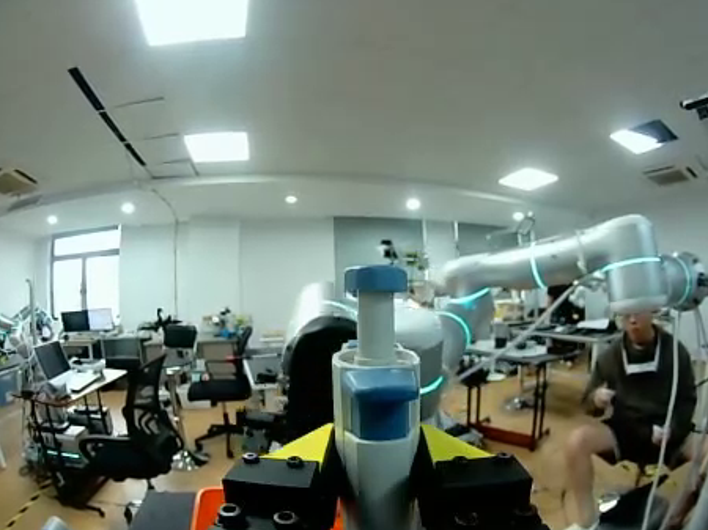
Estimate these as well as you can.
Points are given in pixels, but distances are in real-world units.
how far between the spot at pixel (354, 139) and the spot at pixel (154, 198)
2.66 metres
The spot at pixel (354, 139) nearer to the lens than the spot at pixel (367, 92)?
no
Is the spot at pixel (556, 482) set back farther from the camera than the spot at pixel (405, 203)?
no
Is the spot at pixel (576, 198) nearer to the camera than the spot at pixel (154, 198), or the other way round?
the spot at pixel (154, 198)
